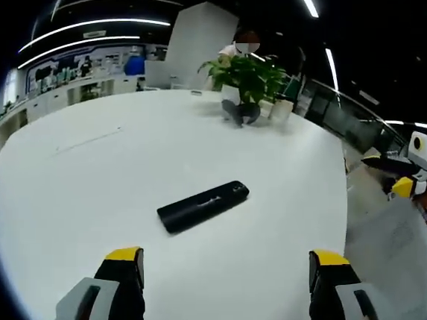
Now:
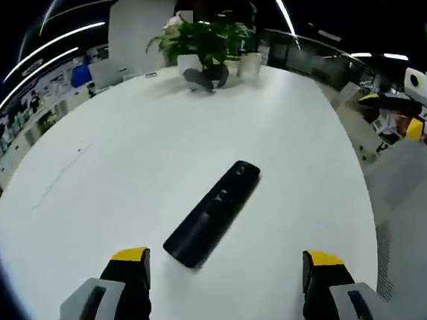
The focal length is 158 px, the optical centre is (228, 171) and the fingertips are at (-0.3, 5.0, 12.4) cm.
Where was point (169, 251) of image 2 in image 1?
[160, 215]
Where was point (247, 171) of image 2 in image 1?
[240, 190]
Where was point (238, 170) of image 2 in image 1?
[233, 187]
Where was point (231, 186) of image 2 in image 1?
[223, 195]
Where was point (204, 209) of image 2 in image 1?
[197, 201]
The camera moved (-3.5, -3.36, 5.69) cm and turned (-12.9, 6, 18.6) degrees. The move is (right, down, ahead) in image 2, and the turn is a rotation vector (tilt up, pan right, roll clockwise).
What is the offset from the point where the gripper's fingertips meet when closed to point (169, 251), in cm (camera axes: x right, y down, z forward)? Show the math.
Match in image 1: (160, 215)
Lens distortion: too large to triangulate
Depth ≈ 14.0 cm
Right of the camera ≈ -6.1 cm
Down from the camera ≈ 8.3 cm
Offset = (right, down, depth) - fingertips = (-6.1, 8.3, 14.0) - (-0.3, 5.0, 12.4) = (-5.8, 3.3, 1.6) cm
If I closed now, would that point be between the fingertips? no
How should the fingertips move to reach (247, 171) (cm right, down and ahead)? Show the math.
Match in image 1: (240, 190)
Lens distortion: small
Corrected for the turn = (240, 190) rotated by (12.9, -6, -18.6) degrees = (223, 153)
Parallax in x = 223 - 247 = -24 px
Pixels from centre = 223 - 228 = -5 px
Depth = (focal length · move right - pixels from centre · move ahead) / parallax = (158 · (-3.5) - (-5) · 5.69) / (-24) = (-553 - (-28.45)) / (-24) = -524.55 / (-24) = 21.9 cm
Right of the camera = (x - centre x) · depth / focal length = (247 - 228) · 21.9 / 158 = 2.6 cm
Down from the camera = (y - centre y) · depth / focal length = (171 - 171) · 21.9 / 158 = 0.0 cm
Offset = (right, down, depth) - fingertips = (2.6, 0.0, 21.9) - (-0.3, 5.0, 12.4) = (2.9, -5.0, 9.5) cm
If I closed now, would that point be between the fingertips? no
